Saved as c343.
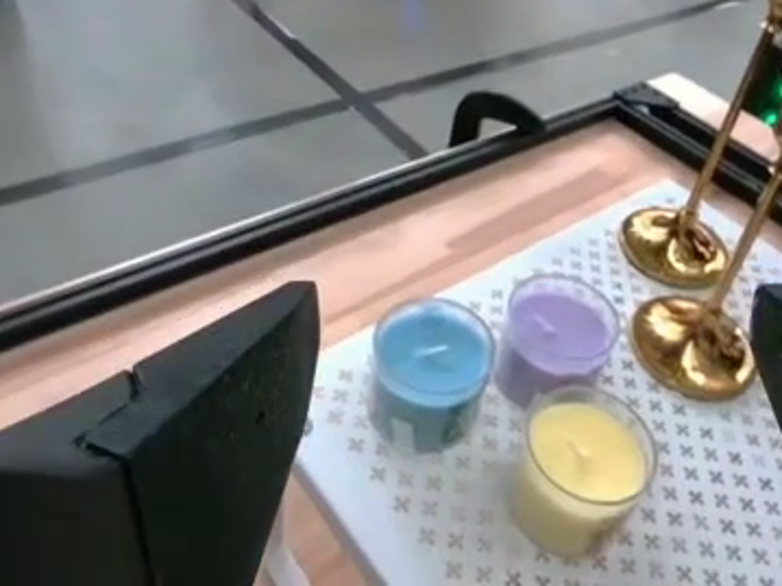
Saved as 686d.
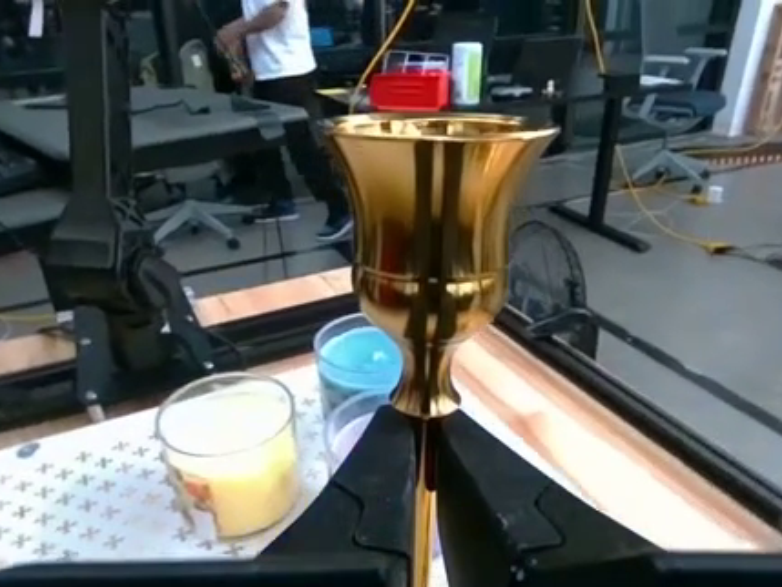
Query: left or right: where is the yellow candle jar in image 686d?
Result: Left
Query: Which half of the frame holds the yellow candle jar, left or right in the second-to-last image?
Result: Right
